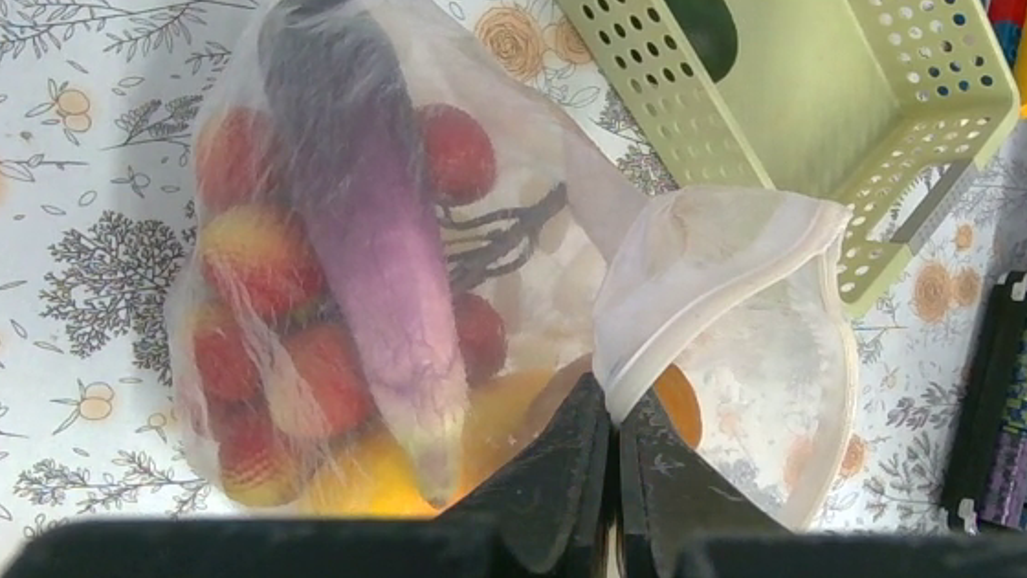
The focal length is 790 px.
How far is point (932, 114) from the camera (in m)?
0.527
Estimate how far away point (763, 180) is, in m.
0.387
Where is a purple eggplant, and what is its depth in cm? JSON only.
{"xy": [338, 96], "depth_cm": 24.0}
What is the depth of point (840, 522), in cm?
54.6
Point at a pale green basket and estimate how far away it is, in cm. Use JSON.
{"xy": [862, 98], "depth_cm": 53.7}
